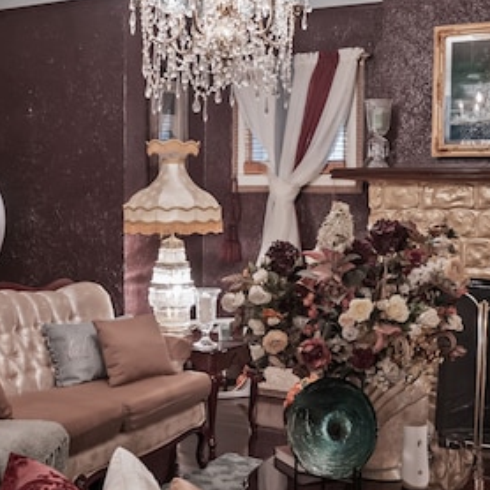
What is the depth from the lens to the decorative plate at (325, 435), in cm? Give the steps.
Opposite edges: (331, 377), (331, 479)
Real size across the line of sight ~ 32.4 cm
Apparent size = 479 - 377 = 102 px
Focal length ~ 870 px
Depth = focal length * real size / apparent size = 870 * 32.4 / 102 = 276.4 cm
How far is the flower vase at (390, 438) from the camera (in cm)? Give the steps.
Opposite edges: (401, 386), (393, 481)
Real size across the line of sight ~ 32.2 cm
Apparent size = sqrt((401 - 393)**2 + (481 - 386)**2) = 95 px
Depth = focal length * real size / apparent size = 870 * 32.2 / 95 = 294.9 cm
